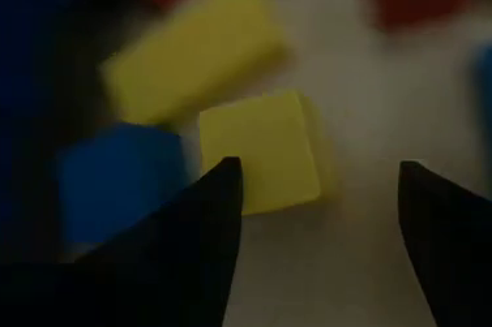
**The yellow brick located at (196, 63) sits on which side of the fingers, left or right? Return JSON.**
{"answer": "left"}

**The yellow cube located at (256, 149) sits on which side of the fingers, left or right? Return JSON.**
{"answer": "left"}

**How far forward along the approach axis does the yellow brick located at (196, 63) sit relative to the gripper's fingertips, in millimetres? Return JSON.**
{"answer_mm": 29}

